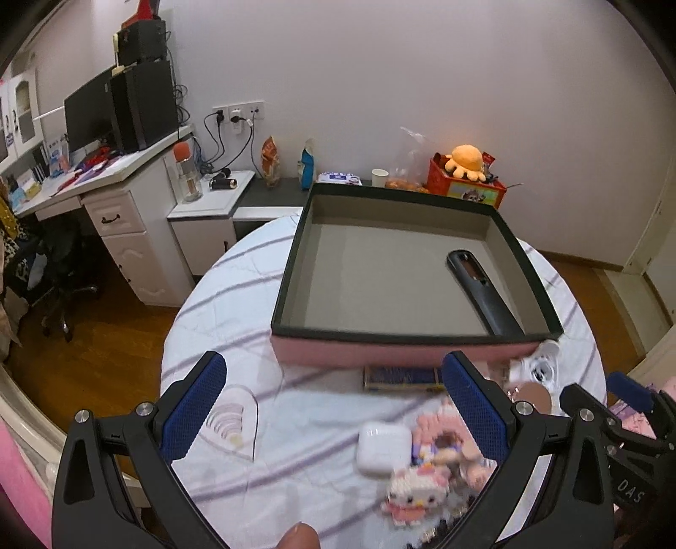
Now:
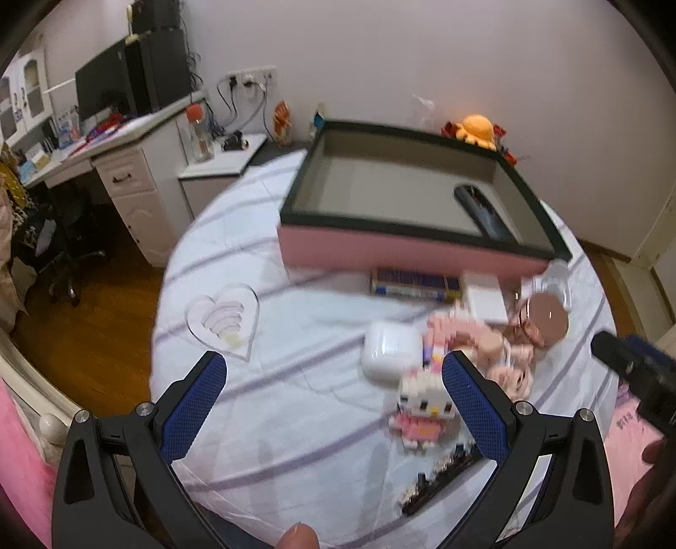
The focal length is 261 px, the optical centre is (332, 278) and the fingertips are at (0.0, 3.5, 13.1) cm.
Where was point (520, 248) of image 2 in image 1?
[510, 340]
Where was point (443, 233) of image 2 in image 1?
[432, 339]
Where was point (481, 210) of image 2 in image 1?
[474, 281]
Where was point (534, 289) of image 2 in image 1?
[522, 371]
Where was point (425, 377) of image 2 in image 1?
[411, 478]
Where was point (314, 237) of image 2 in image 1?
[306, 347]
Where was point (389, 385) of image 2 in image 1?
[381, 477]
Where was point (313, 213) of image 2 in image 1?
[303, 329]
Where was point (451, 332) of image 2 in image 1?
[438, 431]
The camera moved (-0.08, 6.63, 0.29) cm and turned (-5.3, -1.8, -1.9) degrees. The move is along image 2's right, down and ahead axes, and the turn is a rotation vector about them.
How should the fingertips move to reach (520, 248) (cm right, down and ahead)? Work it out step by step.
Match in image 1: (510, 340)
Lens distortion: too large to triangulate
Depth by eye ≈ 18.0 cm
Right of the camera ≈ 16.1 cm
Down from the camera ≈ -2.5 cm
Offset = (right, down, depth) − fingertips = (16.1, -2.5, 18.0) − (0.0, 3.5, 13.1) = (16.1, -6.0, 4.9) cm
If I closed now, would that point be between the fingertips? no
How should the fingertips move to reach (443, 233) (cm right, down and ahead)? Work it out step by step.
Match in image 1: (432, 339)
Lens distortion: too large to triangulate
Depth by eye ≈ 18.3 cm
Right of the camera ≈ 8.4 cm
Down from the camera ≈ -3.4 cm
Offset = (right, down, depth) − fingertips = (8.4, -3.4, 18.3) − (0.0, 3.5, 13.1) = (8.4, -6.9, 5.2) cm
If I closed now, would that point be between the fingertips? no
